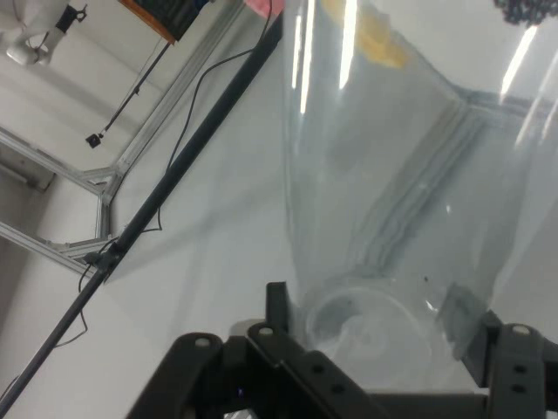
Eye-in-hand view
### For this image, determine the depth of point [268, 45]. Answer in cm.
That's 75.6 cm.

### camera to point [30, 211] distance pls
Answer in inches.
Point [30, 211] sits about 182.7 in away.

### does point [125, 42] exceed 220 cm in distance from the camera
Yep

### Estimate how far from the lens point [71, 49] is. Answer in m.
It's roughly 3.553 m from the lens.

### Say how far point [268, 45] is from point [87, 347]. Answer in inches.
Looks like 66.6 in.

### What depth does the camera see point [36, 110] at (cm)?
Point [36, 110] sits about 367.1 cm away.

